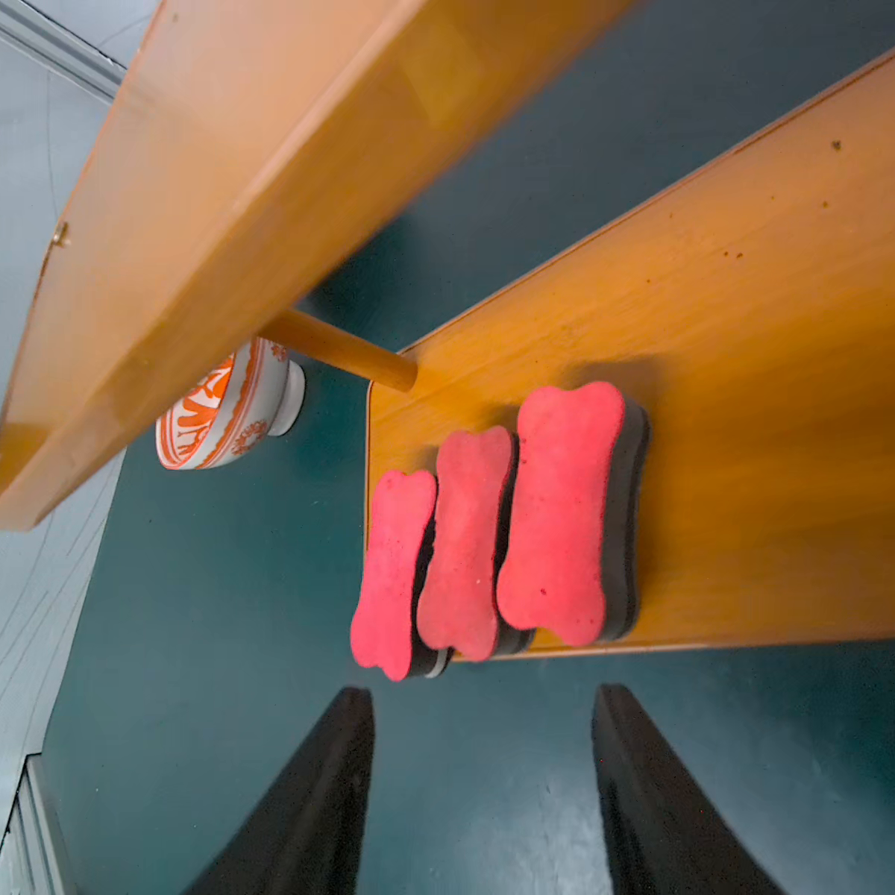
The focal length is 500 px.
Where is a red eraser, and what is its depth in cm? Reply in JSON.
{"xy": [565, 579], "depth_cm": 14.1}
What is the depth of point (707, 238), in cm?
16.5
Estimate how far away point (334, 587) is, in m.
0.259
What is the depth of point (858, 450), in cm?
12.2
